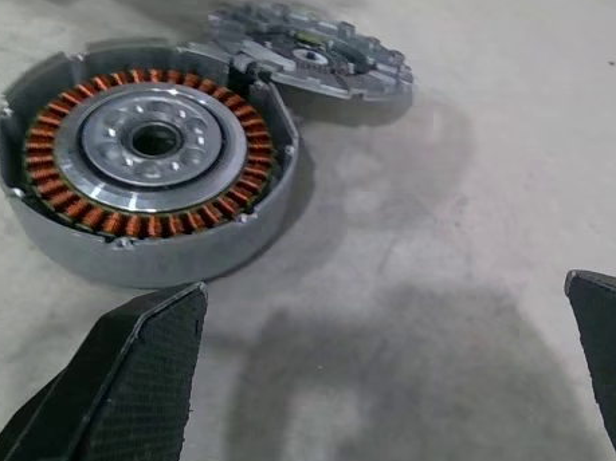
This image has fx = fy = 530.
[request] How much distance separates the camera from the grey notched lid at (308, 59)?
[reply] around 23.1 centimeters
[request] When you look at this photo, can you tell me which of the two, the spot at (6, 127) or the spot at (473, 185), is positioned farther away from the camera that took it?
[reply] the spot at (473, 185)
